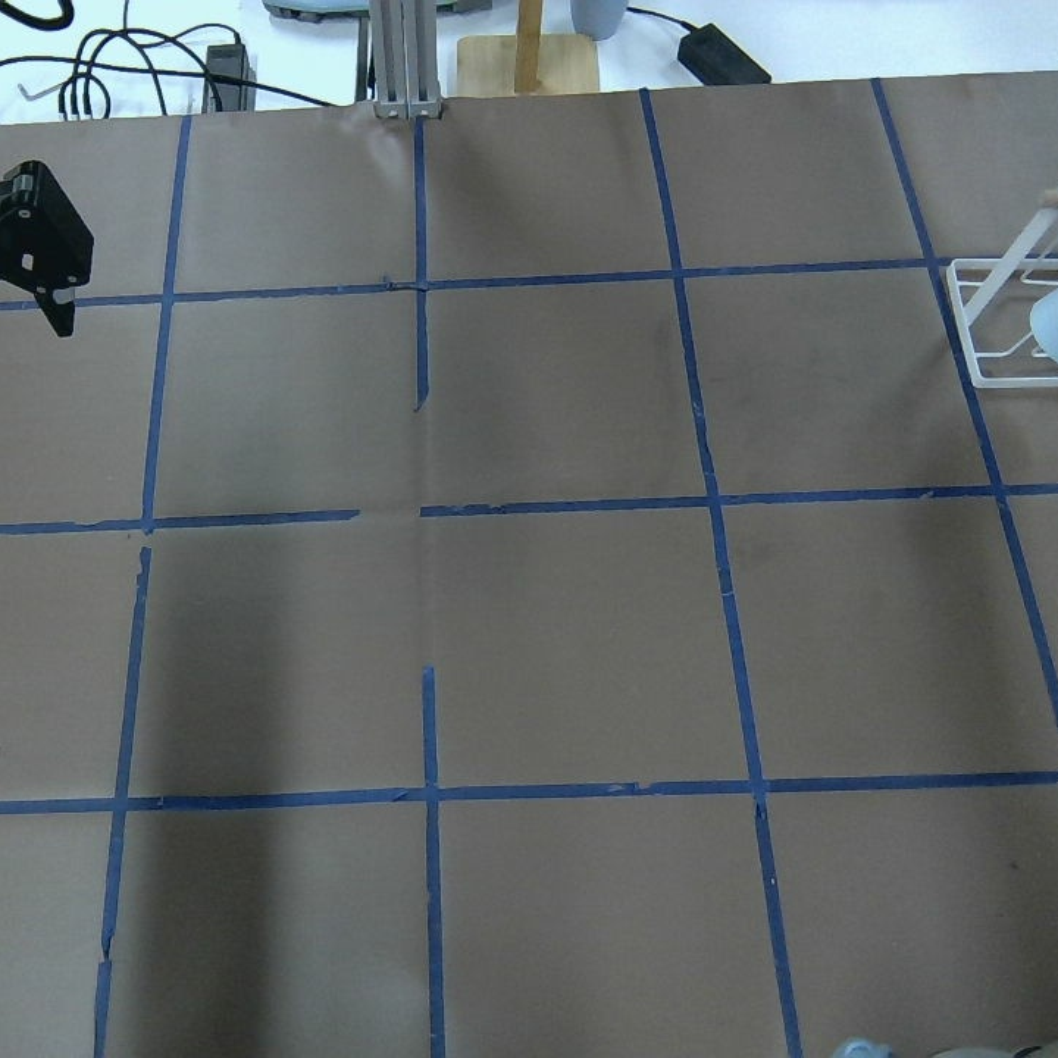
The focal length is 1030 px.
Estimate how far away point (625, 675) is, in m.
0.812
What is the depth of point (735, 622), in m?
0.829
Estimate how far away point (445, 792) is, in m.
0.783
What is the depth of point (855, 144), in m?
1.023
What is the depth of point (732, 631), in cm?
82.9
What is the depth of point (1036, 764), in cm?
77.1
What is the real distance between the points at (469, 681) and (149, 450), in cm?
35.7
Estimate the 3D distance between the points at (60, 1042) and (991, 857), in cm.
68.2
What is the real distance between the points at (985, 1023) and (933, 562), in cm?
34.1
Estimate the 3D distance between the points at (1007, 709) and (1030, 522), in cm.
16.6
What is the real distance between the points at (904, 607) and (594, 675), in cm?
25.8
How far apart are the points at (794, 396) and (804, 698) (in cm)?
27.5
